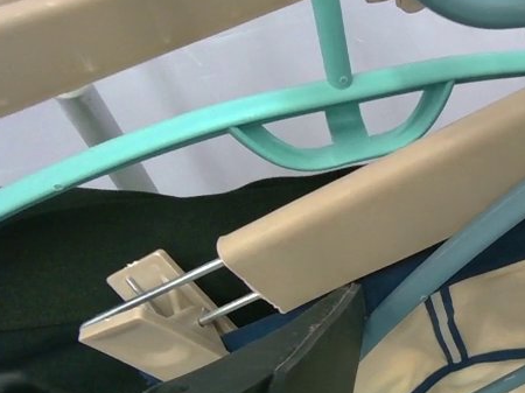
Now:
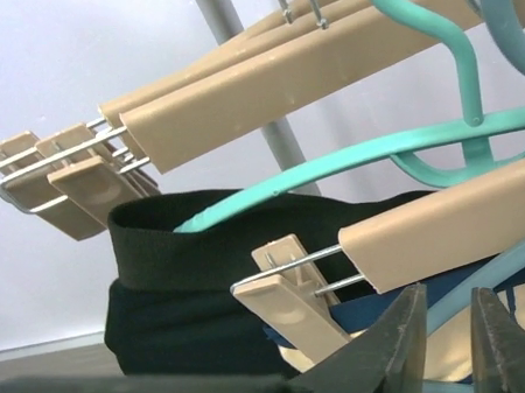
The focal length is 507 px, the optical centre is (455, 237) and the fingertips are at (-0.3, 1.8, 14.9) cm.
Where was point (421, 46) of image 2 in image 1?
[270, 2]
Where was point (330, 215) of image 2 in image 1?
[161, 216]
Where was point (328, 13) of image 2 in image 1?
out of view
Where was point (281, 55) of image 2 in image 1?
[66, 1]
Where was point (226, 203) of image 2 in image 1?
out of view
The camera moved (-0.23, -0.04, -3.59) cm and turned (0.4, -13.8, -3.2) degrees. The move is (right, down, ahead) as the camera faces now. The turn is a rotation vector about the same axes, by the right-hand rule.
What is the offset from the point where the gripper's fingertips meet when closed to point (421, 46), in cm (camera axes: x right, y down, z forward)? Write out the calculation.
Match in image 1: (270, 2)
Lens distortion: small
Without the rotation = (270, 2) rotated by (-0.4, 13.8, 3.2) degrees = (412, 12)
Shift in y = 12 - 46 = -34 px
Pixels from centre = 12 - 237 = -225 px
Depth = (focal length * move down - pixels from centre * move ahead) / shift = (507 * (-0.04) - (-225) * (-3.59)) / (-34) = (-20.28 - 807.75) / (-34) = -828.03 / (-34) = 24.4 cm
Right of the camera = (x - centre x) * depth / focal length = (421 - 455) * 24.4 / 507 = -1.6 cm
Down from the camera = (y - centre y) * depth / focal length = (46 - 237) * 24.4 / 507 = -9.2 cm
Offset = (right, down, depth) - fingertips = (-1.6, -9.2, 24.4) - (-0.3, 1.8, 14.9) = (-1.3, -11.0, 9.5) cm
Would closing now pinch that exact spot? no
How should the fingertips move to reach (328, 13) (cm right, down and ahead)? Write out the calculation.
Match in image 1: out of view, so can't triangulate
Depth by eye: about 23.4 cm
Right of the camera = (x - centre x) * depth / focal length = (328 - 455) * 23.4 / 507 = -5.9 cm
Down from the camera = (y - centre y) * depth / focal length = (13 - 237) * 23.4 / 507 = -10.3 cm
Offset = (right, down, depth) - fingertips = (-5.9, -10.3, 23.4) - (-0.3, 1.8, 14.9) = (-5.6, -12.1, 8.5) cm
Would closing now pinch that exact spot? no
